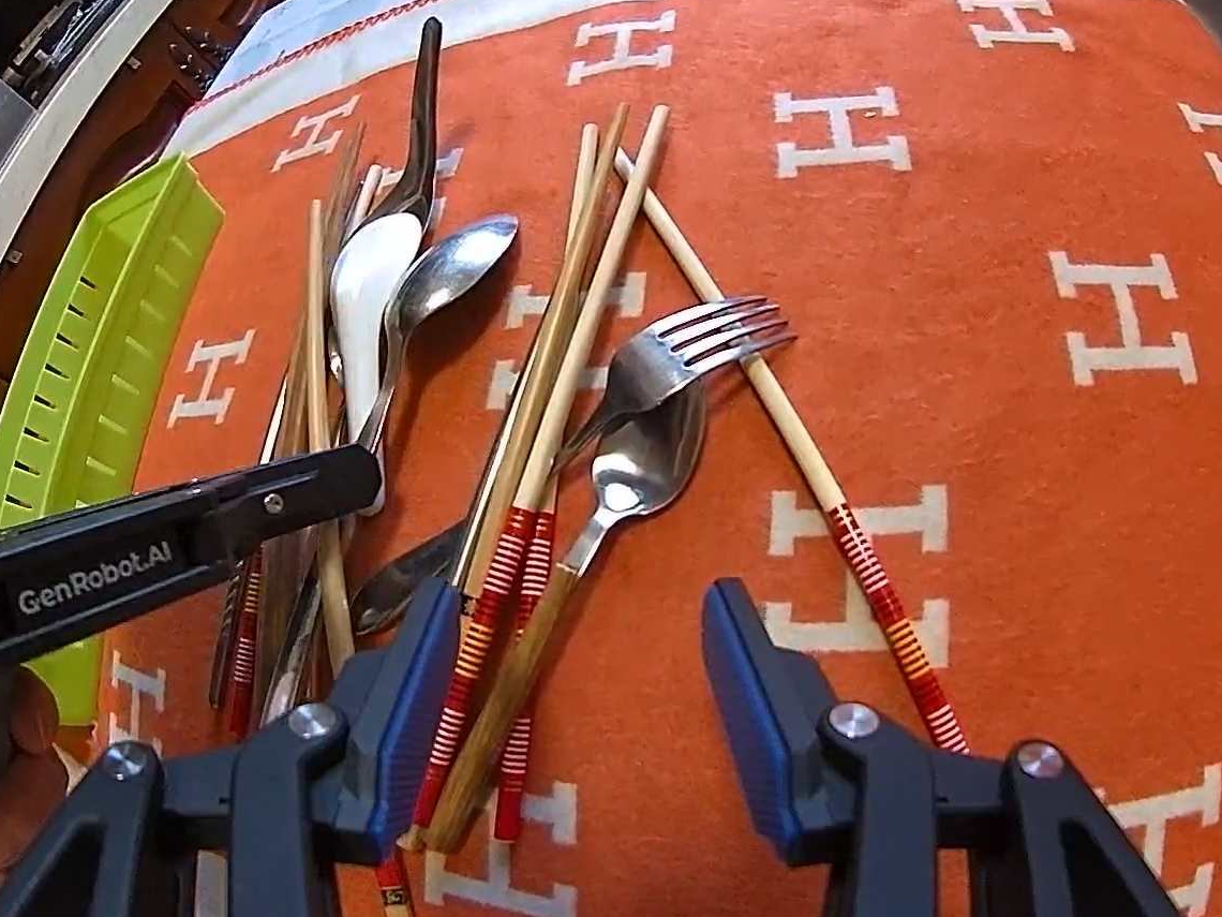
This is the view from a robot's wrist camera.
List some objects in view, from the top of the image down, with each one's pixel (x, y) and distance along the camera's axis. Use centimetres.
white spoon: [369, 267], 21.8 cm
metal spoon: [448, 269], 21.1 cm
metal fork: [679, 349], 16.7 cm
metal spoon: [647, 461], 16.8 cm
wooden chopstick: [486, 576], 16.7 cm
wooden chopstick: [334, 598], 17.4 cm
wooden chopstick: [233, 676], 19.6 cm
wooden chopstick: [512, 769], 15.1 cm
wooden chopstick: [463, 788], 14.9 cm

